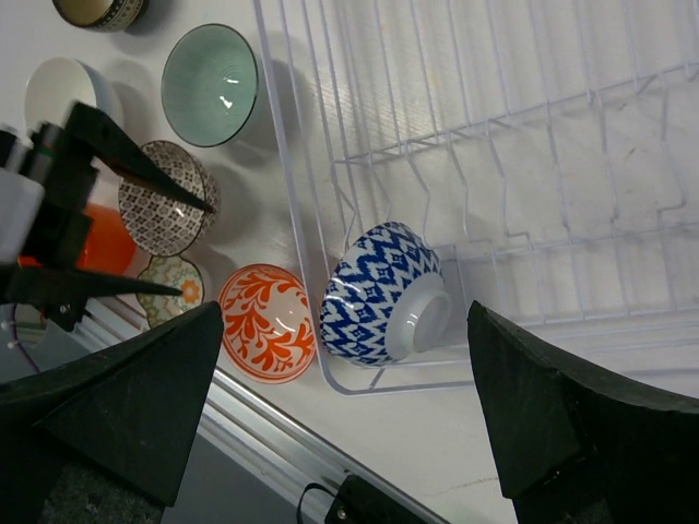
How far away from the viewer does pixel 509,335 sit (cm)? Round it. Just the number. 11
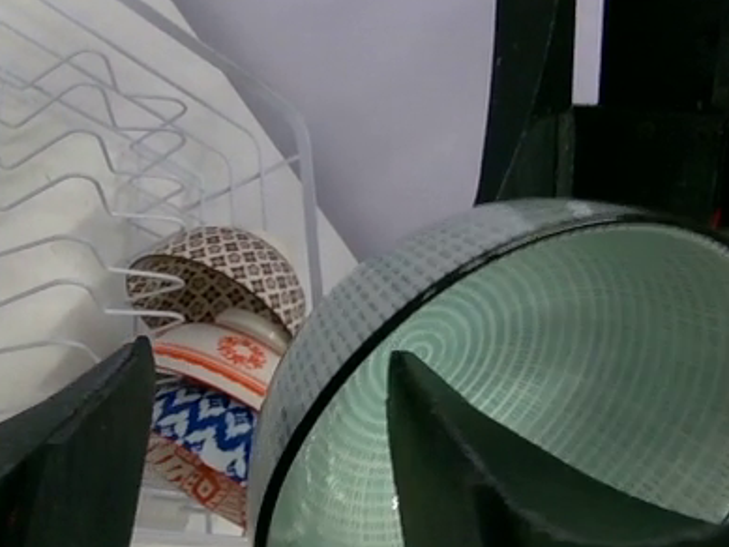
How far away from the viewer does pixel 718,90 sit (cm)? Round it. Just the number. 20
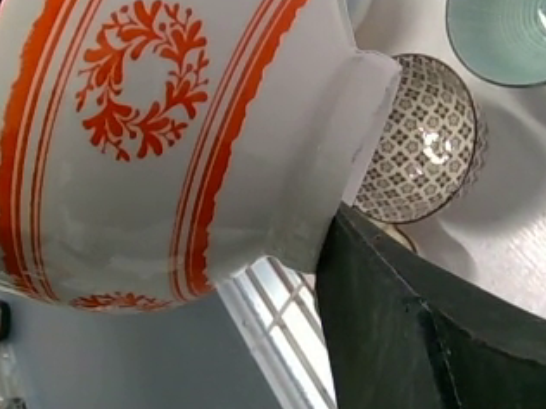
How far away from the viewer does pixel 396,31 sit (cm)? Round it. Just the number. 56
